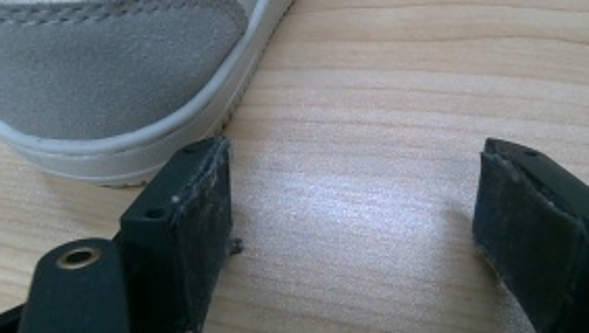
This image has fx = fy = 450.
### the depth at the point at (338, 69) (metres)? A rough figure will do.
roughly 0.13 m

### the depth at the point at (575, 80) (metres)? A rough figure will do.
roughly 0.12 m

### the depth at the point at (540, 36) (metres)? A rough figure will do.
roughly 0.13 m

### the depth at the point at (448, 192) (metres)? A rough figure will do.
roughly 0.11 m

### the depth at the point at (259, 134) (metres)? A rough figure will do.
roughly 0.12 m

### the depth at the point at (336, 238) (metres)? A rough figure will do.
roughly 0.11 m

